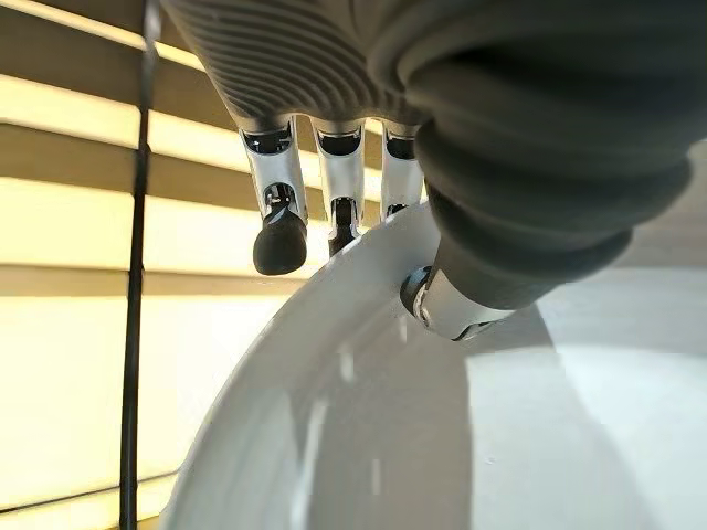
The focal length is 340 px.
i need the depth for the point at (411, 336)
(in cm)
approximately 12.7 cm

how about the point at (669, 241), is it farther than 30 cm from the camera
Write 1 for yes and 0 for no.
0

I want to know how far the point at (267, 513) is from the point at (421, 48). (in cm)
approximately 12.0 cm

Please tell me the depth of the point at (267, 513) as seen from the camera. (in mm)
approximately 102 mm

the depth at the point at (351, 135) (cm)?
approximately 14.1 cm

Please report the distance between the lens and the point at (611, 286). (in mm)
approximately 122 mm

